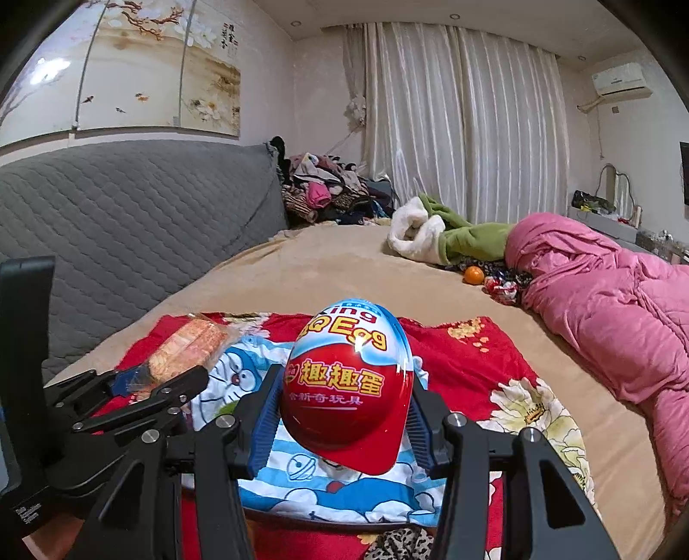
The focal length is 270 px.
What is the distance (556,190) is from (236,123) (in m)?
2.996

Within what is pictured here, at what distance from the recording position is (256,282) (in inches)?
30.71

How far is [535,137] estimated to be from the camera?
5.669 feet

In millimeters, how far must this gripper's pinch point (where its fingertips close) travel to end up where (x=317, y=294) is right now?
576

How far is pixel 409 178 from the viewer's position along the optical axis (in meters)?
2.217

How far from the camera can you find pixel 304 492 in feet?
0.756

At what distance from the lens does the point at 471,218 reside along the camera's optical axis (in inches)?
88.29

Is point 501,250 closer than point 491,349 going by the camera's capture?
No

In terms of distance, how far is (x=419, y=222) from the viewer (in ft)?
3.250

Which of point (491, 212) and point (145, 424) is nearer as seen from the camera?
point (145, 424)

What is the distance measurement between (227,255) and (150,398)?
1095mm

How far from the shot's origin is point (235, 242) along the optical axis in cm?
115.4

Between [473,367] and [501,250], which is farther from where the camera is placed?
[501,250]

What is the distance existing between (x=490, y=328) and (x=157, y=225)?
101.5 cm

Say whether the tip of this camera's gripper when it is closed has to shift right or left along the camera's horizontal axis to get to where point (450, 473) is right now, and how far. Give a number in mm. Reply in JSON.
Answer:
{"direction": "right", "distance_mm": 28}

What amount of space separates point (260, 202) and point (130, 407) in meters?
1.457

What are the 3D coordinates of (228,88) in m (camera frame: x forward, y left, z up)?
(1.169, 0.736, 1.374)

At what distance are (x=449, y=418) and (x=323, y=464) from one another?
0.253 meters

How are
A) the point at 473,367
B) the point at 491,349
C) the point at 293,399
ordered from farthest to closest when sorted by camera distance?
the point at 491,349, the point at 473,367, the point at 293,399

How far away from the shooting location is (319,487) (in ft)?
0.781

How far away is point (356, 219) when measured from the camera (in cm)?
174.1

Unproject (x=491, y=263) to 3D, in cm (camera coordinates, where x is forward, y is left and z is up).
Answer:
(73.3, -47.2, 11.9)

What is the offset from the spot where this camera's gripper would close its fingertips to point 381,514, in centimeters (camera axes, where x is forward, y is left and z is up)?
(5.6, -3.5, -16.2)

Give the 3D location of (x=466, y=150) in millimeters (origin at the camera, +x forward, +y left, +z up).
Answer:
(2005, -1169, 1417)

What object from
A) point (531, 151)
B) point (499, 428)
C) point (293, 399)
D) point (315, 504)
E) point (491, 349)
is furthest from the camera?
point (531, 151)

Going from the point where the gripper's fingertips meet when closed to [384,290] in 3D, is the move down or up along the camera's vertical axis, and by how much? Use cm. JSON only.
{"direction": "up", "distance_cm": 6.5}

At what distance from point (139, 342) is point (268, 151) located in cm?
156.4
